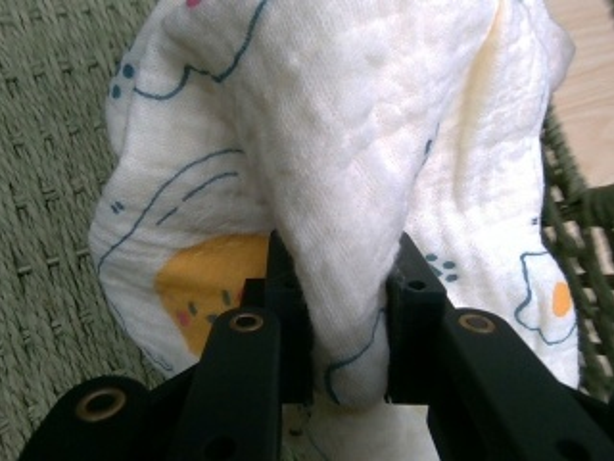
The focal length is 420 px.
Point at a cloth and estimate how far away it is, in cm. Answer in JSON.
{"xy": [325, 120], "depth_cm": 7.9}
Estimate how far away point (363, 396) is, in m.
0.082
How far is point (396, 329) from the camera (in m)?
0.078
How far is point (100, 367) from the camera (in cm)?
16.1
